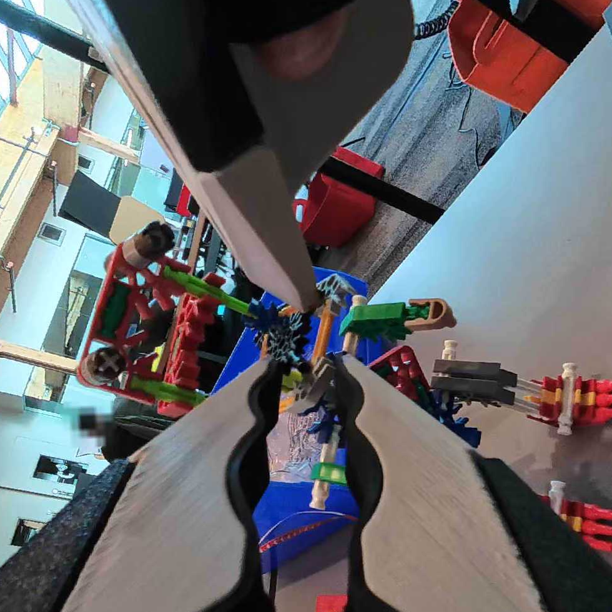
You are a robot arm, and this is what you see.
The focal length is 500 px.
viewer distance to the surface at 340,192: 2593 mm
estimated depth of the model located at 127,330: 169 mm
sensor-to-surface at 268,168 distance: 110 mm
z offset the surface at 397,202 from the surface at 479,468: 1409 mm
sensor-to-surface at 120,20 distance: 81 mm
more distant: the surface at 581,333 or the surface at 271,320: the surface at 581,333
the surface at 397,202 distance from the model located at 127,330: 1393 mm
